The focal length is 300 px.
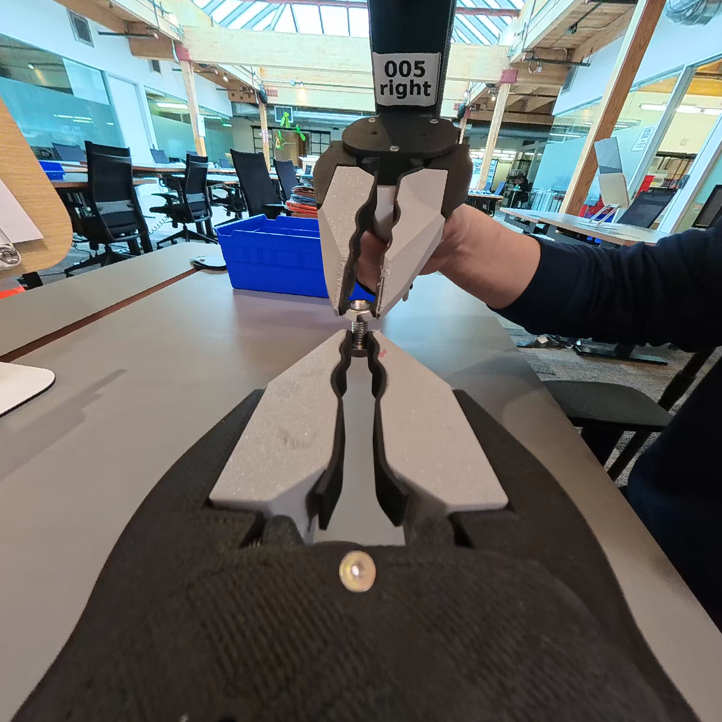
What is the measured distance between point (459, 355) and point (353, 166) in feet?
0.917

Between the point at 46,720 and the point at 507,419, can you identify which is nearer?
the point at 46,720

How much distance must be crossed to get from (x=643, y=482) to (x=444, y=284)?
0.472m

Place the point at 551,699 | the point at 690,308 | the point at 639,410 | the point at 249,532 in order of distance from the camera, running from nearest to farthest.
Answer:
the point at 551,699 < the point at 249,532 < the point at 690,308 < the point at 639,410

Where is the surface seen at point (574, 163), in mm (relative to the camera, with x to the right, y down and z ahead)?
(3487, -3228, 4958)

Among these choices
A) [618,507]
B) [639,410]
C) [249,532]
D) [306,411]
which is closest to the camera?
[249,532]

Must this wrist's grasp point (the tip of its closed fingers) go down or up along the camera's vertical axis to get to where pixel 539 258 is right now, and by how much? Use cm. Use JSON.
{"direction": "up", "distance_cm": 8.2}

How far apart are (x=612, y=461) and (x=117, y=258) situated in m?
3.722

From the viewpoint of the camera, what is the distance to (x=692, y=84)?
12.208 feet

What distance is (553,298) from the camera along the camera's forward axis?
0.968 ft

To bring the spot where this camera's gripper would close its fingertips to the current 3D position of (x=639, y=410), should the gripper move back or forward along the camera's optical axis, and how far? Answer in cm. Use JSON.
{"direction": "forward", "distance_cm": 28.4}

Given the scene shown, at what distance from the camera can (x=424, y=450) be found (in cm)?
7.5

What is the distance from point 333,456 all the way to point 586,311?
0.333 m

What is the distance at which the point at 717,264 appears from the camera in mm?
268

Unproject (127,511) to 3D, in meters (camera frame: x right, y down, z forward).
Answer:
(-0.149, 0.096, 0.193)

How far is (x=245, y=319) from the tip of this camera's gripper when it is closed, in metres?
0.343

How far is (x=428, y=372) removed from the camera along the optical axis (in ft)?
0.340

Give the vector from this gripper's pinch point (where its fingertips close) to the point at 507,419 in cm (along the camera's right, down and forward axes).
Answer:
(14.4, 7.2, 14.4)

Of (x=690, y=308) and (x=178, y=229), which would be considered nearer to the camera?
(x=690, y=308)

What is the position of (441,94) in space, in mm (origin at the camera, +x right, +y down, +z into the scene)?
(50, -167, 190)

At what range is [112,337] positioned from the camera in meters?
0.376

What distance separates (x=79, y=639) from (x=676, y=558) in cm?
37.7

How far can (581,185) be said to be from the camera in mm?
3465

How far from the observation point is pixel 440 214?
15.3 centimetres

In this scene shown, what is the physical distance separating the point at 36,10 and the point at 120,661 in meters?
8.540

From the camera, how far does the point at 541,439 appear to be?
0.277 meters

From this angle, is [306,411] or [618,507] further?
[618,507]
